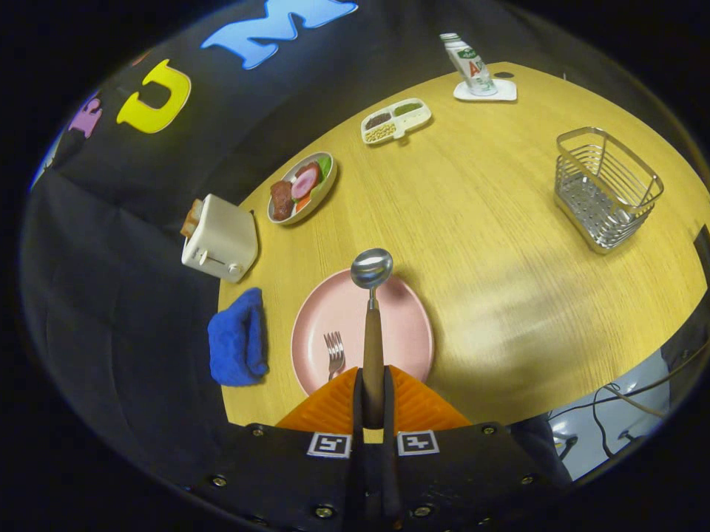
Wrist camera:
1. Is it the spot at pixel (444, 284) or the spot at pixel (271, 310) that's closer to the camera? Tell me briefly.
The spot at pixel (444, 284) sits closer.
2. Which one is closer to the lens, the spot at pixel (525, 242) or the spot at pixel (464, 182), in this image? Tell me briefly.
The spot at pixel (525, 242) is nearer the lens.
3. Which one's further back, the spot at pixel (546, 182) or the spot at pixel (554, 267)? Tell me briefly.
My answer is the spot at pixel (546, 182).
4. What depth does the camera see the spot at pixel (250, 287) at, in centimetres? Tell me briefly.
48.1 cm or so.
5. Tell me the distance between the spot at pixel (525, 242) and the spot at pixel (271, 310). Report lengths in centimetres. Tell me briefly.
Looks like 39.5 cm.
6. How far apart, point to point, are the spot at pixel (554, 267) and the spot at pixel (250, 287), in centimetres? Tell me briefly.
Somewhere around 51.6 cm.
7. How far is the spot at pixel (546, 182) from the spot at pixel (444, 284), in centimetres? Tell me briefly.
19.5 cm
